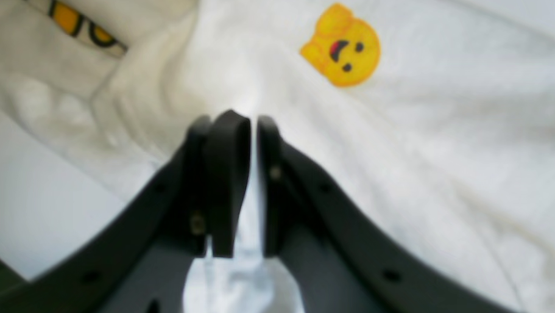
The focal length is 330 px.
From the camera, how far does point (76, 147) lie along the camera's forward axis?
16.7 cm

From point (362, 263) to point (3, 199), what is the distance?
0.202 m

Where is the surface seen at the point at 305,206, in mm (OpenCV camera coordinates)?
(6, 12, 80)

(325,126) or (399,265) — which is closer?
(399,265)

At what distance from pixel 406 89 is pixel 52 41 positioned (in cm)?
18.2

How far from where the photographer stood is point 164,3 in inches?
6.43

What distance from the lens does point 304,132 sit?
15.7 centimetres

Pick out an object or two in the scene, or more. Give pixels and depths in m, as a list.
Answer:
- yellow smiley [342,47]: 0.160 m

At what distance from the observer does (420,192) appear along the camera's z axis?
156 mm

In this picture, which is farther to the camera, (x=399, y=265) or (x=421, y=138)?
(x=421, y=138)

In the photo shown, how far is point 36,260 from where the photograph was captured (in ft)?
0.564

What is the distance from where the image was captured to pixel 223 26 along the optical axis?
0.158 metres

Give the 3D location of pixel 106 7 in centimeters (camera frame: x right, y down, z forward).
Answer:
(-8.8, -7.7, 16.4)

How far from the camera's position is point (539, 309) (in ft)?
0.513

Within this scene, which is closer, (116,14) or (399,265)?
(399,265)

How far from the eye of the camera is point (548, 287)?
0.512 feet

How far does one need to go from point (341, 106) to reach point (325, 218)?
0.305ft

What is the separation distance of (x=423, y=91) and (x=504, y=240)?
0.075 metres
